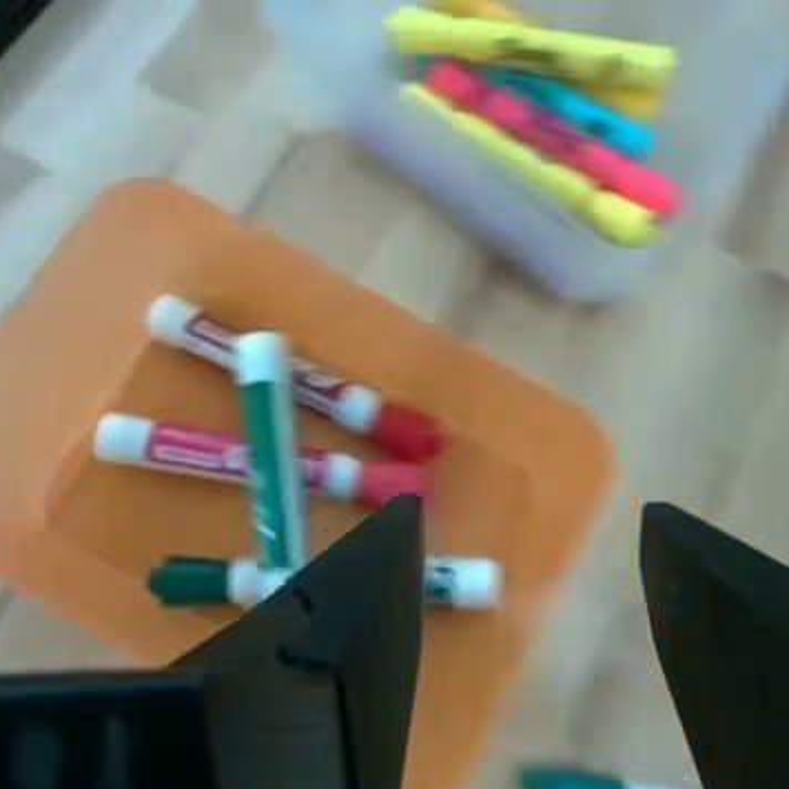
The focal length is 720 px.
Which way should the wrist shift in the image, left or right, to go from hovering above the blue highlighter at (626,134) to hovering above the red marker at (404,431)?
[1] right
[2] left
[2] left
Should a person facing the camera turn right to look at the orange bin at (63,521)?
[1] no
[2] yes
[2] yes
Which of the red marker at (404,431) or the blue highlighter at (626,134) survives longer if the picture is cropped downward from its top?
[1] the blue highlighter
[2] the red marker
[2] the red marker
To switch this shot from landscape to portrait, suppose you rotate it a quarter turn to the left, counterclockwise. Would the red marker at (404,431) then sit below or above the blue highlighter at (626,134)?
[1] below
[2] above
[1] below
